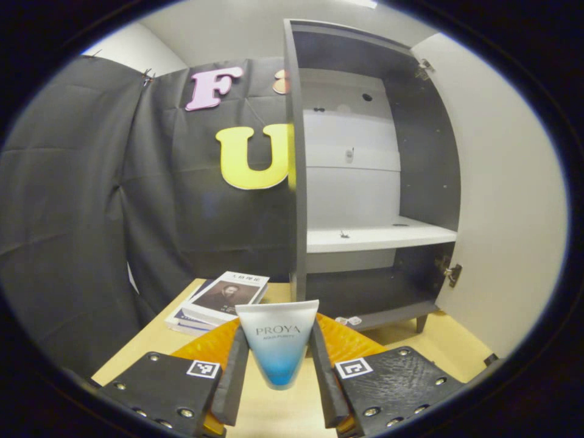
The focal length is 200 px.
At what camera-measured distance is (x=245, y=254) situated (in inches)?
24.74

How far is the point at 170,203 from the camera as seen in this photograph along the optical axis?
58.1cm

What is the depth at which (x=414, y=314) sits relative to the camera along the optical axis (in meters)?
0.249

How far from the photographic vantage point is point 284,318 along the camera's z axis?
111 mm

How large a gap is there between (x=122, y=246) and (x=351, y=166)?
0.846 metres

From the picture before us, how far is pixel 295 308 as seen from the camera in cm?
11.5

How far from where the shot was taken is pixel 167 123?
0.548 m

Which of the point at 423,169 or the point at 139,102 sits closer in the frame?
the point at 423,169

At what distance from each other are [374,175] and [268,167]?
32.9cm

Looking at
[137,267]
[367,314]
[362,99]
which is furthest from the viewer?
[137,267]

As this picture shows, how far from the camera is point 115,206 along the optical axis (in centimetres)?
50.4

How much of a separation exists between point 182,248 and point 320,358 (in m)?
0.650

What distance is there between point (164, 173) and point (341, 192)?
0.593m

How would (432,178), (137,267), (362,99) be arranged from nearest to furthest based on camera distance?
(432,178)
(362,99)
(137,267)

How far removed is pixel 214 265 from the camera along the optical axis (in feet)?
2.010

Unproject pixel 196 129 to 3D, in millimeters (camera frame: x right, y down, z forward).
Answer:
(-332, -367, 566)

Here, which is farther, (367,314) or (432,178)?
(432,178)

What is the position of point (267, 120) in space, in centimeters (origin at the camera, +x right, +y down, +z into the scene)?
(-7.6, -37.9, 58.2)

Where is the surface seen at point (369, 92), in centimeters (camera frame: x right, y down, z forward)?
(25.2, -44.6, 44.8)

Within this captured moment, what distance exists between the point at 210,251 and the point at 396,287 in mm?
564

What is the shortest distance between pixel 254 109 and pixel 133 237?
70.0 centimetres

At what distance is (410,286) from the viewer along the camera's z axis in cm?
34.5
